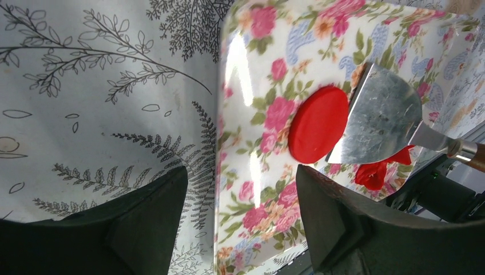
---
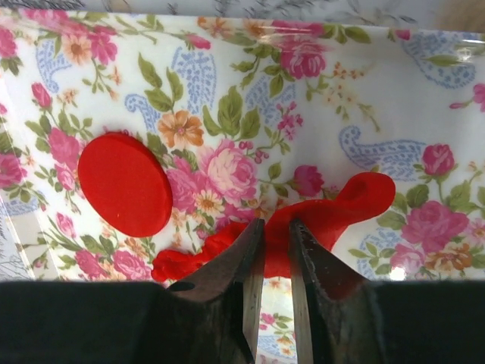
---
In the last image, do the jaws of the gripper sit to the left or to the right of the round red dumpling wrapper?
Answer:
right
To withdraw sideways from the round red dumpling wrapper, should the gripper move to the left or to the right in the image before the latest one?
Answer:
left
